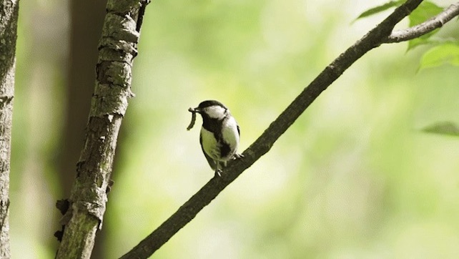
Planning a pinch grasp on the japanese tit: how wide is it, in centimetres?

5.7

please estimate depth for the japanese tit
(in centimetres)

114.3

